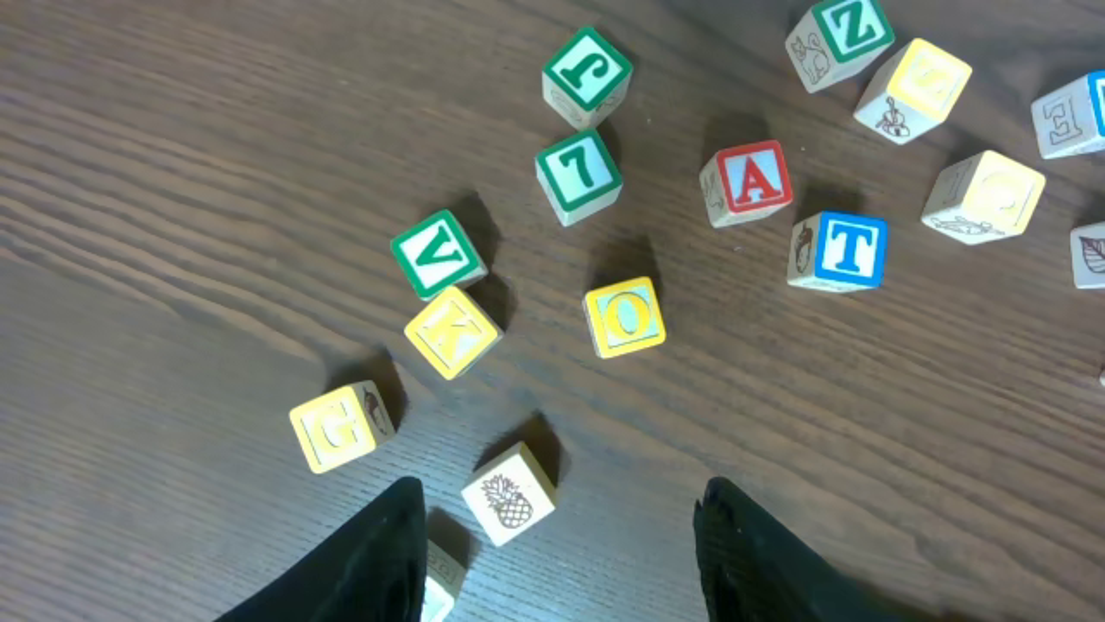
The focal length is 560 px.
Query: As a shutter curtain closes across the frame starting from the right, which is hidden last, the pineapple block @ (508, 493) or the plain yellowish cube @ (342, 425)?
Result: the plain yellowish cube
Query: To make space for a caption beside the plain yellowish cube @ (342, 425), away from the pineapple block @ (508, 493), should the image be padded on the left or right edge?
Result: left
